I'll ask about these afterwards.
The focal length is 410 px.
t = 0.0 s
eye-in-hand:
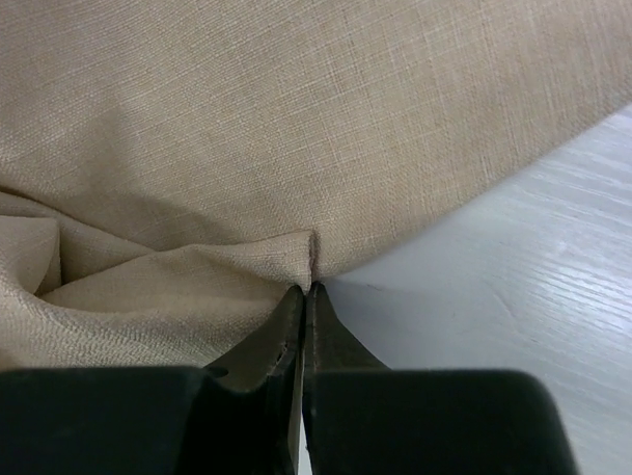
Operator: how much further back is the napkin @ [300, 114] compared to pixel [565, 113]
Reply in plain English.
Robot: The depth offset of the napkin @ [300, 114] relative to pixel [565, 113] is 23 mm.
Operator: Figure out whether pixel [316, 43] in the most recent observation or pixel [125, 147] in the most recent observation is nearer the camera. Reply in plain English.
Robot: Of the two, pixel [125, 147] in the most recent observation and pixel [316, 43] in the most recent observation, the one nearest the camera is pixel [316, 43] in the most recent observation.
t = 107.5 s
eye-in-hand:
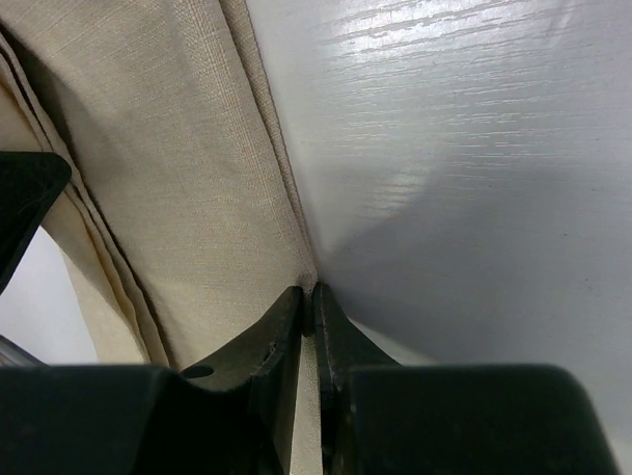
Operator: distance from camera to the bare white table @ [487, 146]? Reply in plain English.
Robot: Relative to the camera, the bare white table @ [487, 146] sits at a depth of 94 mm.
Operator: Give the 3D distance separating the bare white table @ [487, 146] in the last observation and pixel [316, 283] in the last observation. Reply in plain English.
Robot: A straight line from the bare white table @ [487, 146] in the last observation to pixel [316, 283] in the last observation would be 74 mm long.
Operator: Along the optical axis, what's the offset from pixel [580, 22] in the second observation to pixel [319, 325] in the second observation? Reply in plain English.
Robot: The extra depth of pixel [319, 325] in the second observation over pixel [580, 22] in the second observation is 27 mm.
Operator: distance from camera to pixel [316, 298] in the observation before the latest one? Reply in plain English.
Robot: Looking through the camera, pixel [316, 298] in the observation before the latest one is about 127 mm away.
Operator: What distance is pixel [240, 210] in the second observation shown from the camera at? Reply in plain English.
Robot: As far as I can tell, pixel [240, 210] in the second observation shown is 147 mm from the camera.
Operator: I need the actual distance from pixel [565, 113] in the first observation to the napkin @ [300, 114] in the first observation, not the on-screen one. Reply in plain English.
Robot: The straight-line distance between pixel [565, 113] in the first observation and the napkin @ [300, 114] in the first observation is 76 mm.
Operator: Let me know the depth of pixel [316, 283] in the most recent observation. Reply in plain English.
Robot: The z-distance from the camera to pixel [316, 283] in the most recent observation is 145 mm.
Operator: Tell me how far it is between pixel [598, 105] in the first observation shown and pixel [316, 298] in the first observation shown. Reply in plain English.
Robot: Between pixel [598, 105] in the first observation shown and pixel [316, 298] in the first observation shown, the distance is 94 mm.
